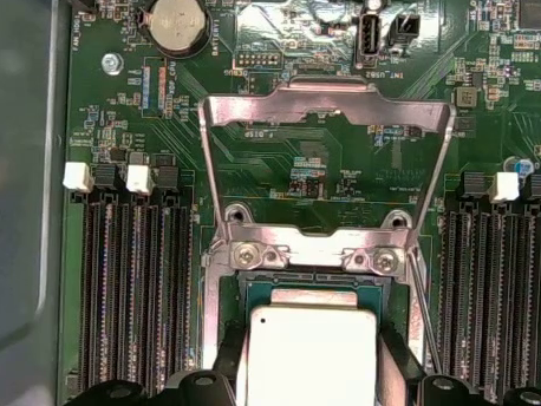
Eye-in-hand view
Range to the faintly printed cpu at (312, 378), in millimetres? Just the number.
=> 156
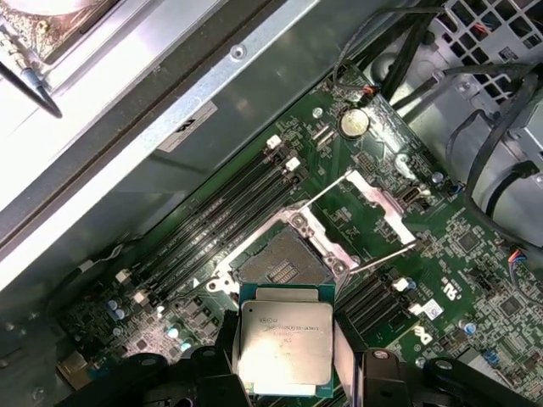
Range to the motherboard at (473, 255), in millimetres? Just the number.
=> 251
